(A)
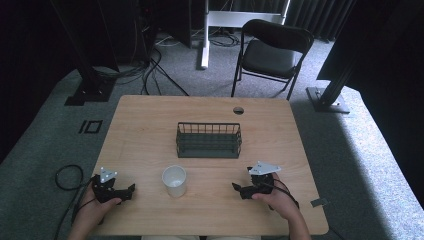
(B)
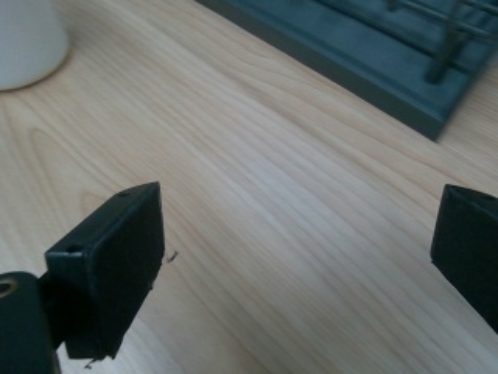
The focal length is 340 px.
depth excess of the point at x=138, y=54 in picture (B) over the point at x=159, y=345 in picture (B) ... 96 millimeters
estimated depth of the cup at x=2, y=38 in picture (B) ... 183 millimeters
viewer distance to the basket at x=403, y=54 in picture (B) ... 171 millimeters
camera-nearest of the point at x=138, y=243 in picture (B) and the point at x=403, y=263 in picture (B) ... the point at x=138, y=243 in picture (B)
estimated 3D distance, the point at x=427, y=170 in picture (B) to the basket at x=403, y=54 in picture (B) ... 63 millimeters
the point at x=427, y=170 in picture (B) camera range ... 156 millimeters
